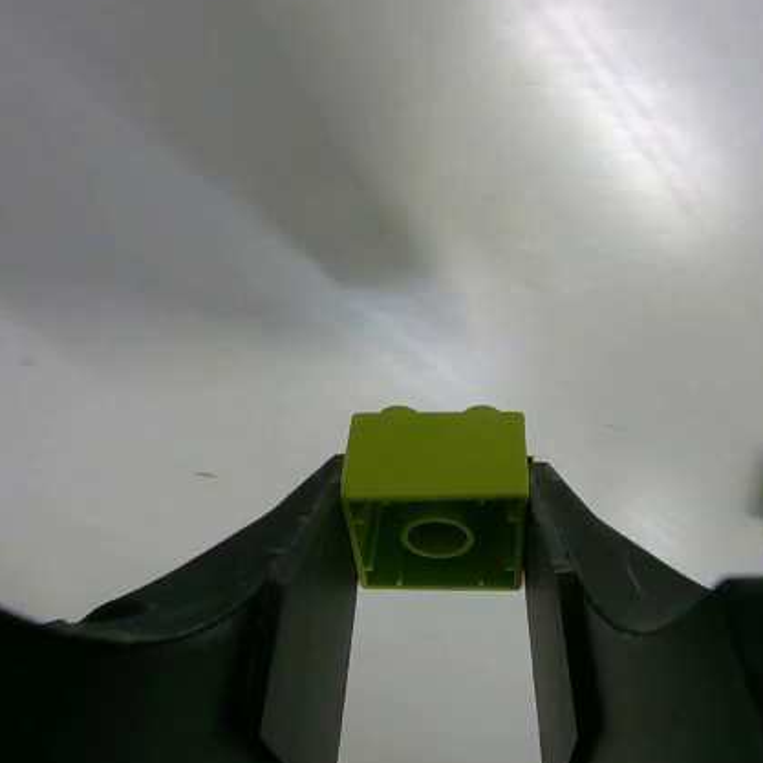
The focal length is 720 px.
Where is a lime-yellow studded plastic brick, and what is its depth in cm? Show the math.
Position in the image: (432, 482)
Edge pixels: (343, 497), (527, 497)
Size in pixels = 527 - 343 = 184 px
True size ≈ 3.1 cm
Distance = focal length · true size / size in pixels = 720 · 3.1 / 184 = 12.1 cm
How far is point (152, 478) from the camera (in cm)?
19.1
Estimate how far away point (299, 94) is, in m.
0.14
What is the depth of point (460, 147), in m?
0.15
